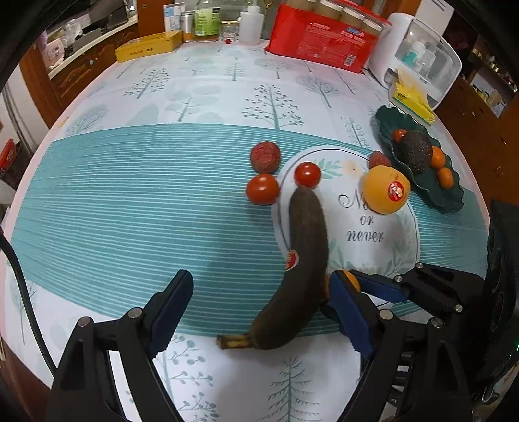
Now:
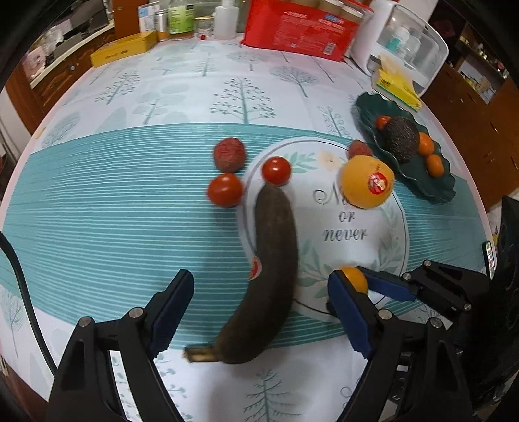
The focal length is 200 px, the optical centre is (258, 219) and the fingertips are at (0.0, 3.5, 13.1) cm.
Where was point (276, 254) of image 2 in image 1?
[310, 249]
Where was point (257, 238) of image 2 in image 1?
[292, 234]
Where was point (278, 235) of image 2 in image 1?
[313, 232]
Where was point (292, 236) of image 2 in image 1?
[324, 234]
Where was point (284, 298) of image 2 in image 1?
[316, 289]
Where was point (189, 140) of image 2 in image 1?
[225, 140]
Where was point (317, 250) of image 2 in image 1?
[341, 248]
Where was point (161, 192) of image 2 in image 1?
[199, 187]
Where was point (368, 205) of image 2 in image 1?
[387, 210]
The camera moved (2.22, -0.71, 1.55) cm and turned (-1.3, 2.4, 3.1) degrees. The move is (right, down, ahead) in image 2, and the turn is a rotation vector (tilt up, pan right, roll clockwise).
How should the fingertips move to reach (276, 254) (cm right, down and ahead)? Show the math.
In image 1: (310, 249)
Lens distortion: too large to triangulate
Depth ≈ 12.6 cm
Right of the camera = (x - centre x) × depth / focal length = (276 - 258) × 12.6 / 200 = 1.1 cm
Down from the camera = (y - centre y) × depth / focal length = (254 - 219) × 12.6 / 200 = 2.2 cm
From the fingertips = (right, down, depth) - fingertips = (1.1, 2.2, 12.6) - (0.0, 3.5, 13.1) = (1.1, -1.3, -0.5) cm
Between the fingers? maybe
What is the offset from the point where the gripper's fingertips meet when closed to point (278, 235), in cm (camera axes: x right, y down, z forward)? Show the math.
In image 1: (313, 232)
Lens distortion: small
Without the rotation = (313, 232) rotated by (1.3, -2.4, -3.1) degrees = (305, 225)
Parallax in x = 305 - 278 = 27 px
Pixels from centre = 305 - 258 = 47 px
Depth = (focal length × move right - pixels from centre × move ahead) / parallax = (200 × 2.22 - 47 × 1.55) / 27 = (444 - 72.85) / 27 = 371.15 / 27 = 13.7 cm
Right of the camera = (x - centre x) × depth / focal length = (278 - 258) × 13.7 / 200 = 1.4 cm
Down from the camera = (y - centre y) × depth / focal length = (235 - 219) × 13.7 / 200 = 1.1 cm
From the fingertips = (right, down, depth) - fingertips = (1.4, 1.1, 13.7) - (0.0, 3.5, 13.1) = (1.4, -2.4, 0.6) cm
Between the fingers? no
